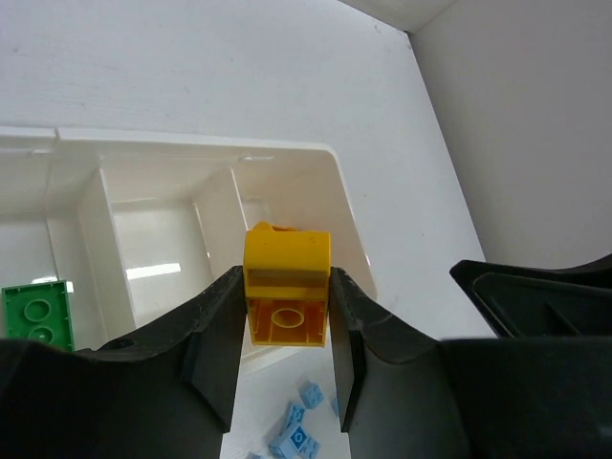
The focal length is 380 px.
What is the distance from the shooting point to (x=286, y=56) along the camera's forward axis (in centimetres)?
45.6

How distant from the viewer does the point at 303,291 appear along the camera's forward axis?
0.459ft

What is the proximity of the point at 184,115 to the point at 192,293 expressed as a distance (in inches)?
6.38

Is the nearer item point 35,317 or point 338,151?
point 35,317

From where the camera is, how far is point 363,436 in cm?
7.2

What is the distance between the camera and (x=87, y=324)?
240mm

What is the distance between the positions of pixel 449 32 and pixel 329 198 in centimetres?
59.1

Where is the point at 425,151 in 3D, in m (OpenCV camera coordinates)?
(0.196, -0.139, 0.622)

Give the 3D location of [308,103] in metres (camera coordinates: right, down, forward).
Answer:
(0.001, -0.160, 0.457)

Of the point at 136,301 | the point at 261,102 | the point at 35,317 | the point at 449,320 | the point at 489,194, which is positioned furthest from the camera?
the point at 489,194

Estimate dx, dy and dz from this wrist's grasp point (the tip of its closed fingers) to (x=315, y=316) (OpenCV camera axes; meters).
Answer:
(0.009, 0.017, 0.001)

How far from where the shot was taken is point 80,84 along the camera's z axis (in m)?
0.285

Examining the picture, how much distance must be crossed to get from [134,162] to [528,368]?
0.231 m

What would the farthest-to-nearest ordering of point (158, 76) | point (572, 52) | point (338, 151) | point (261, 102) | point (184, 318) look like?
1. point (572, 52)
2. point (338, 151)
3. point (261, 102)
4. point (158, 76)
5. point (184, 318)

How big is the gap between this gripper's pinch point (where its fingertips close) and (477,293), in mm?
107

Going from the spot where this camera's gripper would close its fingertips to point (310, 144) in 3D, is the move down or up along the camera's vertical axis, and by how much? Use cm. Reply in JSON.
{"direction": "up", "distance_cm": 8.7}

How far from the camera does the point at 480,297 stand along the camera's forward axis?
19.6cm

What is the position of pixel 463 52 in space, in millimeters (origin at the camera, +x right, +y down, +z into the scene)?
(292, -343, 695)

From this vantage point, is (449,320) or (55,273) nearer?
(55,273)

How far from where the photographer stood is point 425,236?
0.547 m

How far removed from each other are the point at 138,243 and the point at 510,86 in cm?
65.8

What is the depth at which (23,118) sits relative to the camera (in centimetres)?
25.3

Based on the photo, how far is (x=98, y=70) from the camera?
297 mm

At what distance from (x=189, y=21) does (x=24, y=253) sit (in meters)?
0.274

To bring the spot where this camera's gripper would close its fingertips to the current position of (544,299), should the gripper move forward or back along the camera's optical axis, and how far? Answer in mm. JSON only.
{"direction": "forward", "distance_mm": 41}

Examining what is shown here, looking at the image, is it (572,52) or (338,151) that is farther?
(572,52)

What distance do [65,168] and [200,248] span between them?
0.122 m
